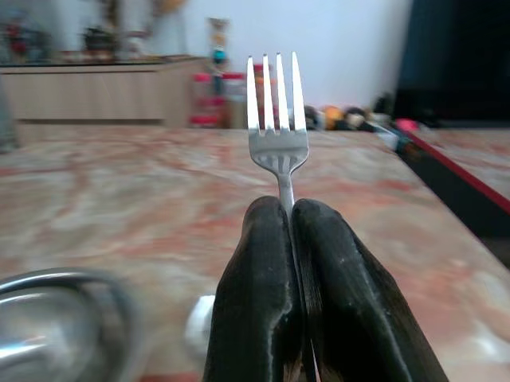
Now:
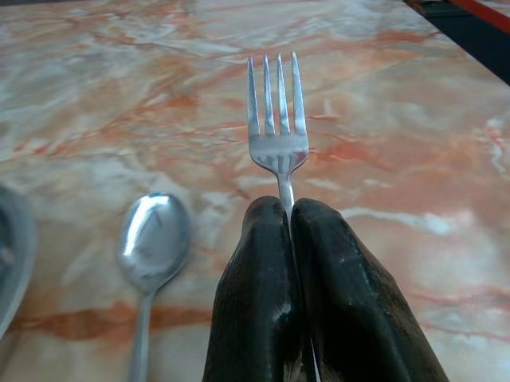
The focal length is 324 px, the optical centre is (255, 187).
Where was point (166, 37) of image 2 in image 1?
[213, 166]
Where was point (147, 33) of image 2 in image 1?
[197, 161]
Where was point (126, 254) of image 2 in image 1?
[190, 336]
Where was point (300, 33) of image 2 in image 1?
[316, 174]
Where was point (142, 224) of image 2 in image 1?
[203, 315]
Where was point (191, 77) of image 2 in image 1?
[232, 203]
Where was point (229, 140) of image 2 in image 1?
hidden
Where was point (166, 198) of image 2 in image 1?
hidden
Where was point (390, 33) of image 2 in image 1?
[385, 182]
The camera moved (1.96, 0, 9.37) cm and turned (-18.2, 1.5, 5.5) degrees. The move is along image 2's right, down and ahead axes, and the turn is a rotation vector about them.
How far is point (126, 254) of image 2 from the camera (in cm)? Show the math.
Same point in image 1: (190, 336)
Lens distortion: small
With the camera's turn undone = (190, 336) rotated by (18.2, -1.5, -5.5) degrees = (196, 230)
Shift in x = 196 - 126 = 70 px
Pixels from centre = 196 - 255 = -59 px
Depth = (focal length * move right - pixels from centre * move ahead) / shift = (324 * 1.96 - (-59) * 9.37) / 70 = (635.04 - (-552.83)) / 70 = 1187.87 / 70 = 17.0 cm
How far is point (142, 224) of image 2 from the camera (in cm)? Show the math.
Same point in image 1: (203, 315)
Lens distortion: small
With the camera's turn undone = (203, 315) rotated by (18.2, -1.5, -5.5) degrees = (205, 211)
Shift in x = 205 - 142 = 63 px
Pixels from centre = 205 - 255 = -50 px
Depth = (focal length * move right - pixels from centre * move ahead) / shift = (324 * 1.96 - (-50) * 9.37) / 63 = (635.04 - (-468.5)) / 63 = 1103.54 / 63 = 17.5 cm
